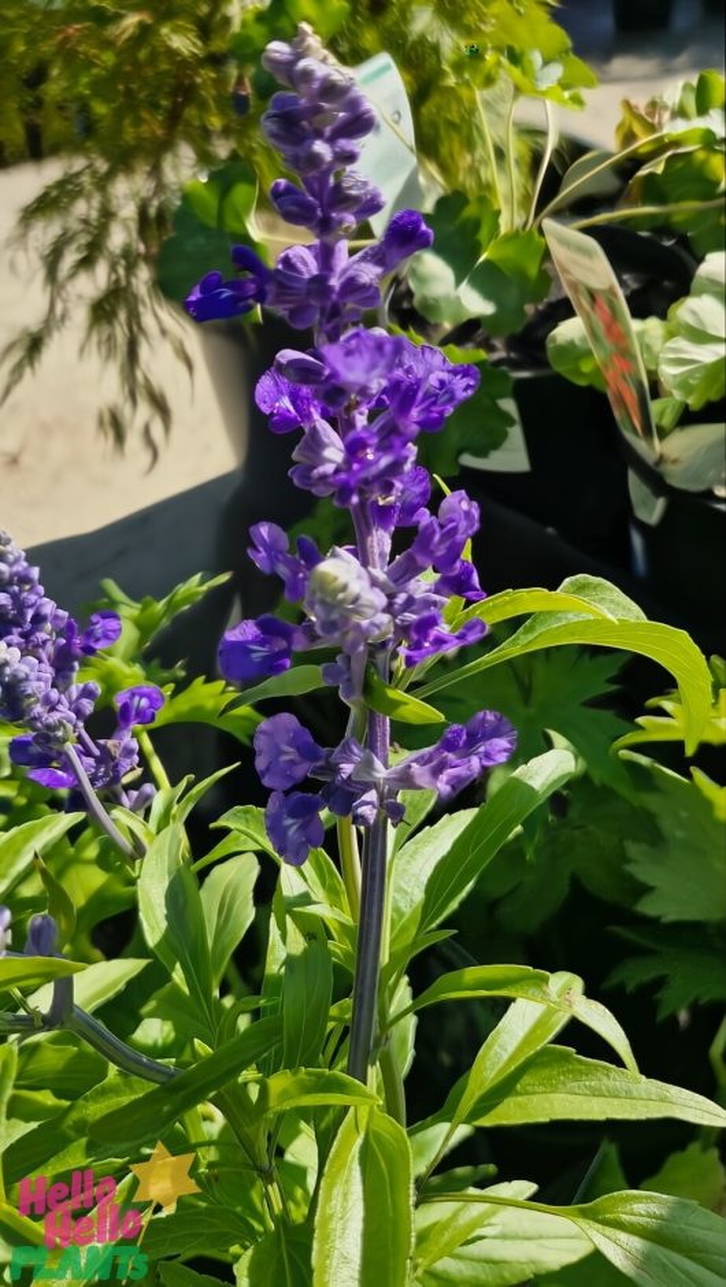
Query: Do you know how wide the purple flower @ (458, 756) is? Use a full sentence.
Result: The real-world width of the purple flower @ (458, 756) is close to 0.4in.
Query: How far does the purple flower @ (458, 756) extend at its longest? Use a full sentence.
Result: Measured end to end, the purple flower @ (458, 756) is approximately 1.0in.
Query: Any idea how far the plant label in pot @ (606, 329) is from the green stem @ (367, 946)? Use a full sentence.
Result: A straight line from the plant label in pot @ (606, 329) to the green stem @ (367, 946) would be 9.9in long.
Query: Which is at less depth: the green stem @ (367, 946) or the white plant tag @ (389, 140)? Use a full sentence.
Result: In the comparison between the green stem @ (367, 946) and the white plant tag @ (389, 140), the closer to the camera is the green stem.
